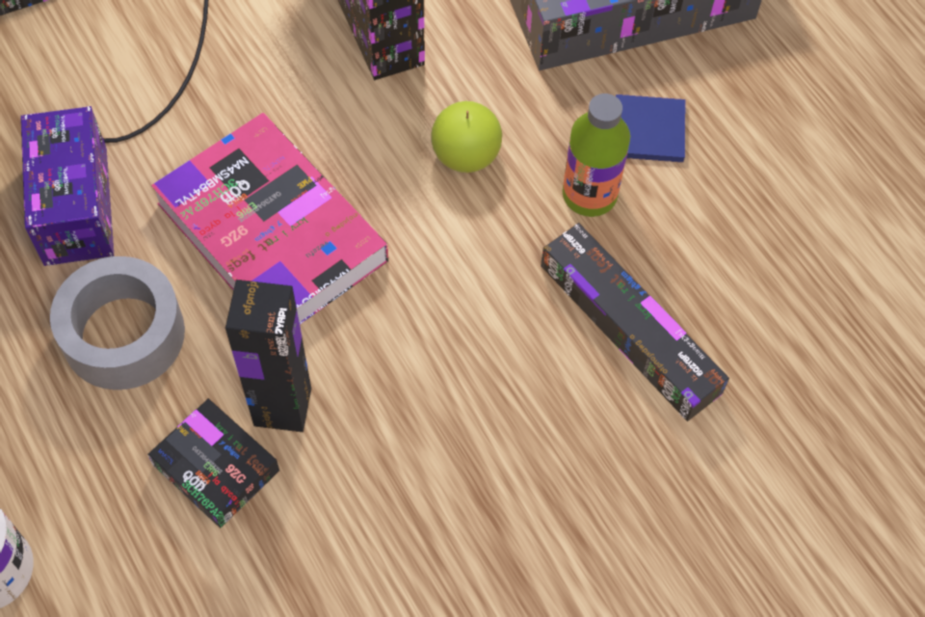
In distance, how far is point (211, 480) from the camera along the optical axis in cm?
121.5

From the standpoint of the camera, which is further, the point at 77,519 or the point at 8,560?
the point at 77,519

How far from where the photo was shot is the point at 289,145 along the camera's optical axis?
1.37m

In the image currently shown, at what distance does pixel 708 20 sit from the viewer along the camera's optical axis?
1.47 meters

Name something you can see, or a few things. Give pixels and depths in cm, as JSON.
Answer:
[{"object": "bottle", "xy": [596, 157], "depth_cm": 128.9}, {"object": "book", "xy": [271, 217], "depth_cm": 133.3}]

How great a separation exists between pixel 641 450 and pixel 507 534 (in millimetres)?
145

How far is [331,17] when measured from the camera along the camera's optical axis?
4.877ft

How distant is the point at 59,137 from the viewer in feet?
4.34

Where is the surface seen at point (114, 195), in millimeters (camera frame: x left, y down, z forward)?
(341, -111, 1381)

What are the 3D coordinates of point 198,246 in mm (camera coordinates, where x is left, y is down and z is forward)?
(253, -59, 1349)

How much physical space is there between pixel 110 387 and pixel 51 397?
0.178ft

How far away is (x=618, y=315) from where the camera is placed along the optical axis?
128.7 cm

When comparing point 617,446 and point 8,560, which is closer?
point 8,560

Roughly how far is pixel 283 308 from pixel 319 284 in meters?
0.20

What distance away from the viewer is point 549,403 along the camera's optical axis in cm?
128.6

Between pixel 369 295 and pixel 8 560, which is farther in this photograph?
pixel 369 295

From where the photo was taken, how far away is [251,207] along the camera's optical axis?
1337 mm

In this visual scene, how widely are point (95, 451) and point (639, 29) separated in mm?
682
